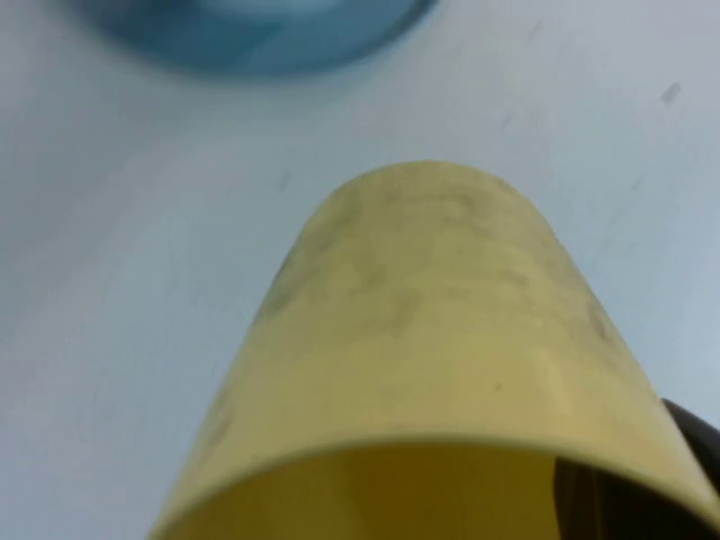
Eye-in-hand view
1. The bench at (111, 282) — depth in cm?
29.6 cm
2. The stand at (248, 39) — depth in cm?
30.0 cm
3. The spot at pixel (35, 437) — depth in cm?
29.3 cm
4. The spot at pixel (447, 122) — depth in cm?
31.4 cm
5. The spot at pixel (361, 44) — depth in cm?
31.1 cm
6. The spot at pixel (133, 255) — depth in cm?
29.7 cm
